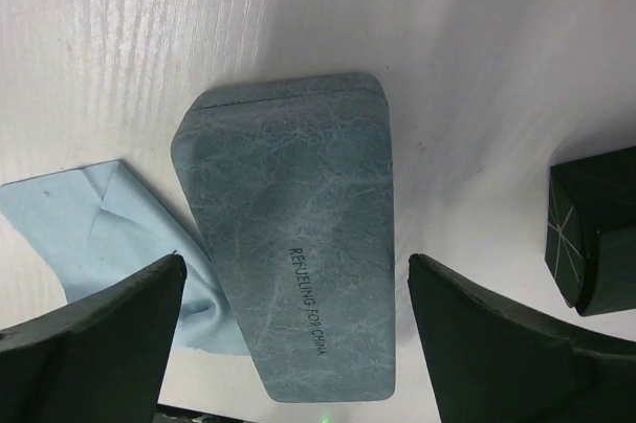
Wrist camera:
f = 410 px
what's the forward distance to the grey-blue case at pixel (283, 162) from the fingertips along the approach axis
The grey-blue case at pixel (283, 162) is 0.6 cm ahead.

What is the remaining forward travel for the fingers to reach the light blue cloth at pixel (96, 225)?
3.2 cm more.

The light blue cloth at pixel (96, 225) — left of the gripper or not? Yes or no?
yes

